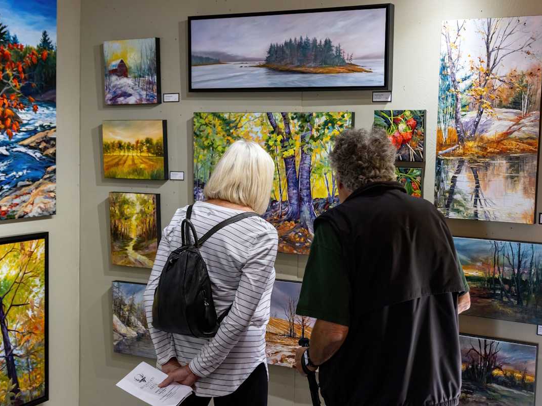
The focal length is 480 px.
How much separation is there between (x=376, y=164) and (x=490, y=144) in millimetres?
1099

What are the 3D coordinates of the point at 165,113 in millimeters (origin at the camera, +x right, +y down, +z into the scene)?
(-627, -529, 2863)

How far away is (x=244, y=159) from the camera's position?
1.70 meters

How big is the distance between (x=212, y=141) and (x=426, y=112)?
1.16 meters

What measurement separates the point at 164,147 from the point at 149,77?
0.42 metres

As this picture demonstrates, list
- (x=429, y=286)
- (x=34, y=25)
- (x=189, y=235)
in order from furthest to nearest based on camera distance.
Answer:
(x=34, y=25) > (x=189, y=235) > (x=429, y=286)

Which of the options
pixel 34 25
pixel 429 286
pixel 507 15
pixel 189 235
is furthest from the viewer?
pixel 34 25

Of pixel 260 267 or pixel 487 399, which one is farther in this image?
pixel 487 399

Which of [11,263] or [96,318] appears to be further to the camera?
[96,318]

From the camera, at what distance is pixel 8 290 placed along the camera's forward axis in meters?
2.63

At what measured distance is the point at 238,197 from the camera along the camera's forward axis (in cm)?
170

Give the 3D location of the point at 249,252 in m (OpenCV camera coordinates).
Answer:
(-0.07, 0.16, 1.61)

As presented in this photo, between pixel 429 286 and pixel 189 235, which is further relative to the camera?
pixel 189 235

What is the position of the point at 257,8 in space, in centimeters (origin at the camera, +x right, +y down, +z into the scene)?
(-8, -106, 265)

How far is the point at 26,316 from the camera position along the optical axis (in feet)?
9.01

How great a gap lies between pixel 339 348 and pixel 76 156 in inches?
90.3

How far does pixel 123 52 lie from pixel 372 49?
1.46m

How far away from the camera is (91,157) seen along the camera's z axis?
120 inches

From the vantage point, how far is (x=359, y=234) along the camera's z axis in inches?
52.4

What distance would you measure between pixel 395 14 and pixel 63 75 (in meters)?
1.95

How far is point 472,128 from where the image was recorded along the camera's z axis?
7.52 ft

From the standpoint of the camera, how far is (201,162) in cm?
277

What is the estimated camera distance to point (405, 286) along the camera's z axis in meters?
1.33
